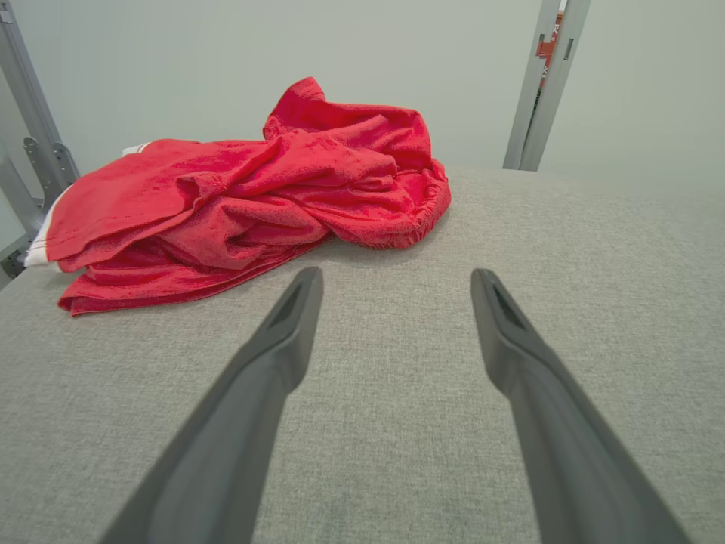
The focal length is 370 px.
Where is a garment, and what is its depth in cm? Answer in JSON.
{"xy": [199, 212], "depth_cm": 22.1}
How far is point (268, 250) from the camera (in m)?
0.264
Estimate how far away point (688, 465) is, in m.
0.176
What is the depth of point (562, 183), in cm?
42.6
